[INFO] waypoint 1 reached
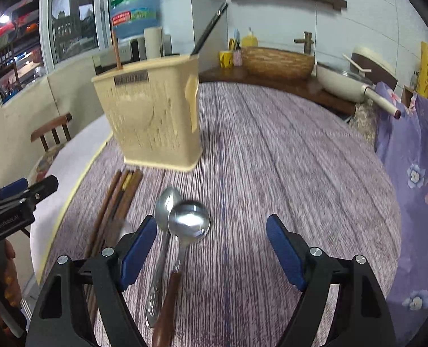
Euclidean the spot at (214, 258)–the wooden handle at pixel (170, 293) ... 5.5cm
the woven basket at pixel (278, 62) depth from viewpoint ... 57.6cm
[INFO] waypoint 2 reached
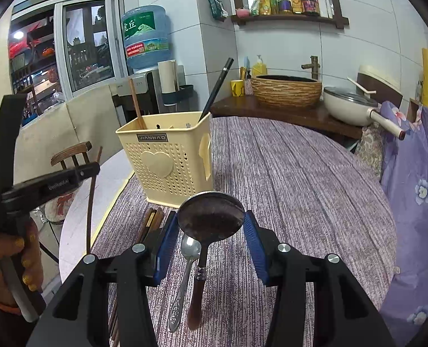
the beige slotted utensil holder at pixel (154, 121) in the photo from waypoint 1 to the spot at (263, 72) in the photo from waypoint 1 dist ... 66.2cm
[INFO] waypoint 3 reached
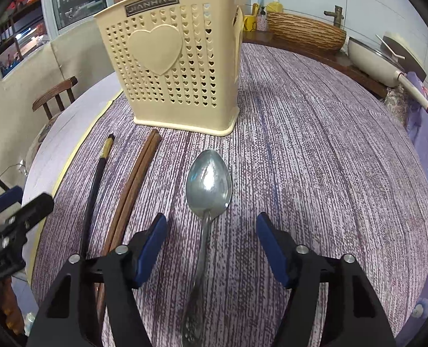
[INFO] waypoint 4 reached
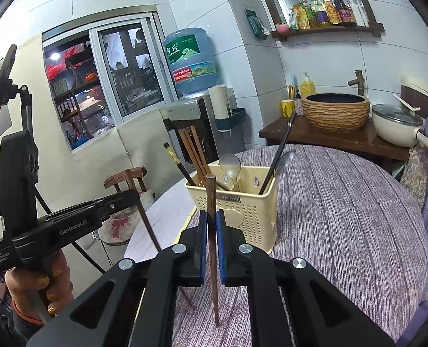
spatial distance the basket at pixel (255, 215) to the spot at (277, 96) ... 97.9cm
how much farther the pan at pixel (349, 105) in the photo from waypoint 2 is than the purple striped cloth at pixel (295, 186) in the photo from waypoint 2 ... 16.5cm
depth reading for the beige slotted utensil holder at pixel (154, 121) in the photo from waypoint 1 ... 20.1cm
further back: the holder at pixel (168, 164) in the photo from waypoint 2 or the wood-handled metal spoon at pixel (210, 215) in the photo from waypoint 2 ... the holder
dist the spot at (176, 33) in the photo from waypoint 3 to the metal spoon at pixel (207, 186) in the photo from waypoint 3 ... 12.2cm
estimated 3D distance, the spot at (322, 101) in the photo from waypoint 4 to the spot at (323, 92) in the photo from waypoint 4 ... 6.0cm
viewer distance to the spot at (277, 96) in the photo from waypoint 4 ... 97.1cm
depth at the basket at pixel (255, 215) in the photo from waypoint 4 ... 23.7cm
